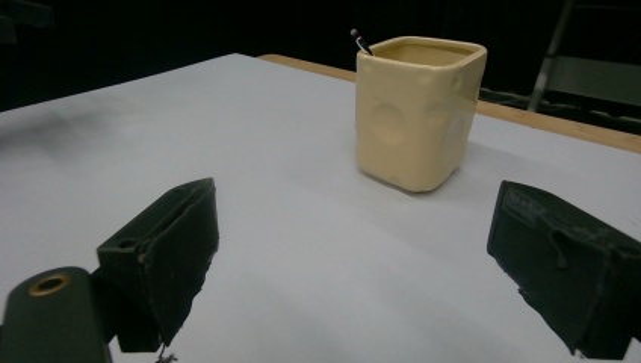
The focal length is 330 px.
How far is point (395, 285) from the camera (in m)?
0.212
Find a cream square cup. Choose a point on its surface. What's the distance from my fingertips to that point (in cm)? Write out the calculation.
Where the fingertips would meet: at (345, 200), depth ~ 11.2 cm
Cream square cup: at (419, 77), depth ~ 22.5 cm
Ahead = object depth - fingertip depth = 22.5 - 11.2 = 11.3 cm
Right of the fingertips ~ 6.0 cm
Down from the fingertips ~ -7.7 cm
Total distance = sqrt(ahead**2 + right**2 + down**2) = sqrt(11.3**2 + 6.0**2 + (-7.7)**2) = 14.9 cm
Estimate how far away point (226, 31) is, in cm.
136.1
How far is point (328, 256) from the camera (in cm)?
23.4
